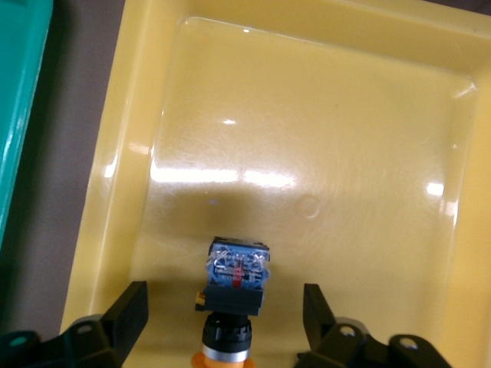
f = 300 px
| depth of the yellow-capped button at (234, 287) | 16.8 centimeters |
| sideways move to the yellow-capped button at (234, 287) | right: 0.3 centimeters |
